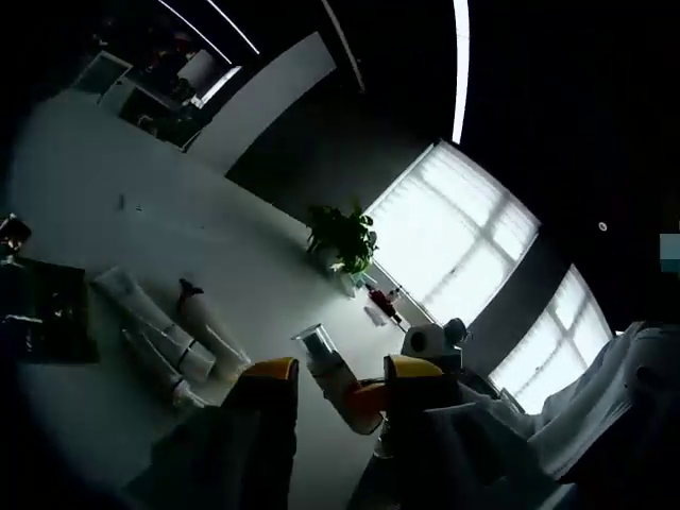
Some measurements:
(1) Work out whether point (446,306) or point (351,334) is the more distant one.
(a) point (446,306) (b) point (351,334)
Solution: a
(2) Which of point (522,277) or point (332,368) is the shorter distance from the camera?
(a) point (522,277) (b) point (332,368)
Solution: b
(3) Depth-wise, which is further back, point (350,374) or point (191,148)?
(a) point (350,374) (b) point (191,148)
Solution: b
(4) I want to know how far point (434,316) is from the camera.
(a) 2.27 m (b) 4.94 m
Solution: a
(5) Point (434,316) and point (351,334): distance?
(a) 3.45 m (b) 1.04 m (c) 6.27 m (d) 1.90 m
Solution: d
